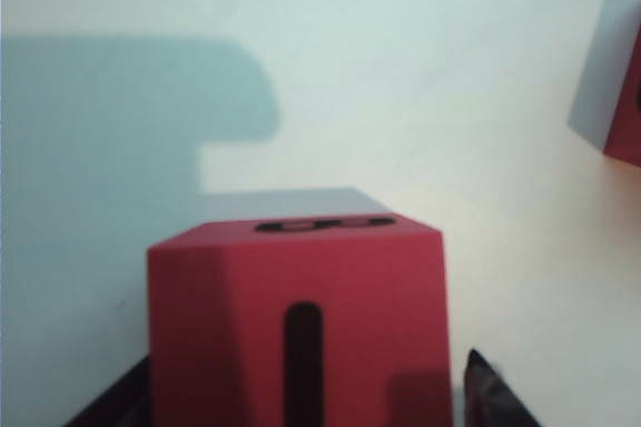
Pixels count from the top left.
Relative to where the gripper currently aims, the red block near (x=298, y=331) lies 0.2 centimeters left and 1.5 centimeters up.
